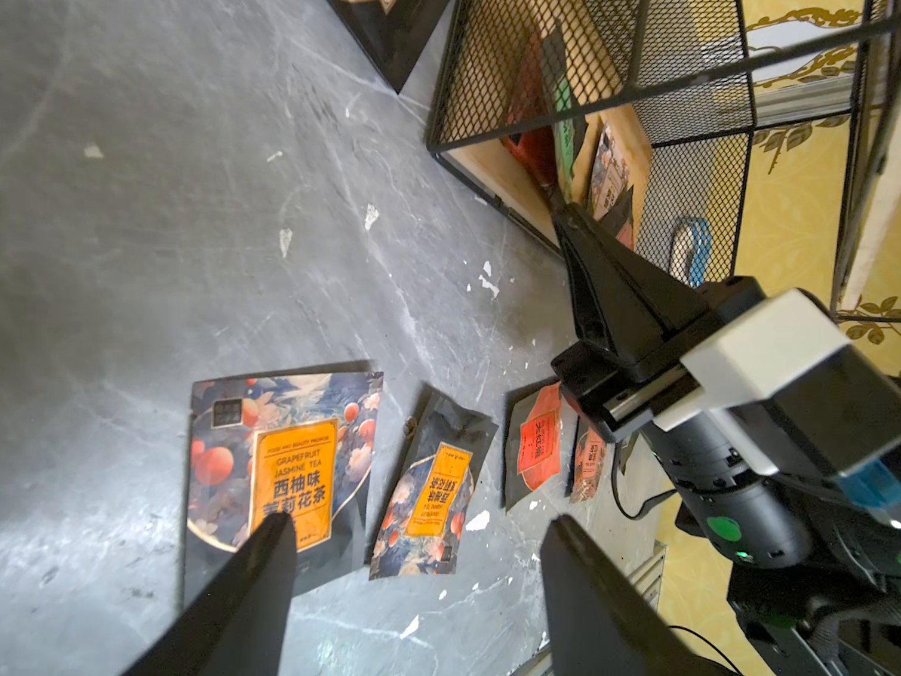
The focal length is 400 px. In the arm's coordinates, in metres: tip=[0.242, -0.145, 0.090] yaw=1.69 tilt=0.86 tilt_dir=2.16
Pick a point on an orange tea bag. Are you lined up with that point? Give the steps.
Orange tea bag: pixel (283, 459)
Spot straight below the gripper: (261, 435)
Error right in the image ≈ 0.009 m
Error up in the image ≈ -0.011 m
Image right, in the arm's axes = (cos(yaw), sin(yaw)) = (cos(1.69), sin(1.69)) = (-0.119, 0.993)
Image up, in the arm's axes = (-sin(yaw), cos(yaw)) = (-0.993, -0.119)
Move = error right × image right + error up × image up = 0.009 × (-0.119, 0.993) + (-0.011) × (-0.993, -0.119) = (0.010, 0.010) m
Target = tip + move = (0.242, -0.145) + (0.010, 0.010) = (0.252, -0.135) m
Distance to move = √(0.010² + 0.010²) = 0.014 m
Lined up (within 0.02 m)? 0.014 < 0.02, so yes
